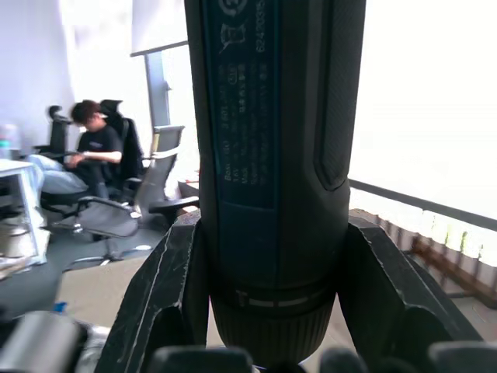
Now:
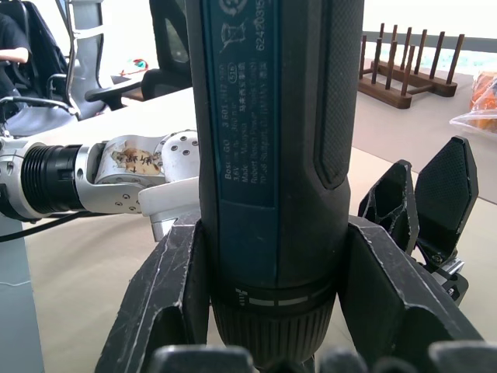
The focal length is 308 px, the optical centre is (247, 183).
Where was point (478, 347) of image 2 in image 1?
on the gripper
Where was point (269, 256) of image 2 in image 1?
on the gripper
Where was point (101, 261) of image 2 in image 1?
out of view
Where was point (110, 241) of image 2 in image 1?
out of view
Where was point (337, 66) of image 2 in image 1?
on the gripper
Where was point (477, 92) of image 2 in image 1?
out of view
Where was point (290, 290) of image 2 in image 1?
on the gripper
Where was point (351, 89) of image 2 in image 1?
on the gripper
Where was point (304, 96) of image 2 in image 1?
on the gripper
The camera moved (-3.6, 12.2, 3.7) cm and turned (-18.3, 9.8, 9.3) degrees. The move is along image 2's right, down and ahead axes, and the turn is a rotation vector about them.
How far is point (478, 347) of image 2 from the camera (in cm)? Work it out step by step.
Match in image 1: it moves with the camera, so can't triangulate
Estimated depth: about 4.9 cm
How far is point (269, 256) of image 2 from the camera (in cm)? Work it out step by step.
Match in image 1: it moves with the camera, so can't triangulate
Estimated depth: about 7.0 cm
